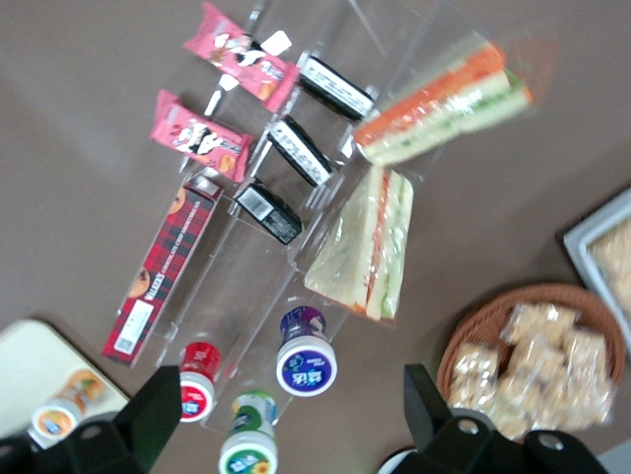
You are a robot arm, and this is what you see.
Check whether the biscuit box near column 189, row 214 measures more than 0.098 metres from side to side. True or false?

false

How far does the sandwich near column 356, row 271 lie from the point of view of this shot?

approx. 30.6 centimetres

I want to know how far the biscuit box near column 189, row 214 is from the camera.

approx. 41.2 centimetres

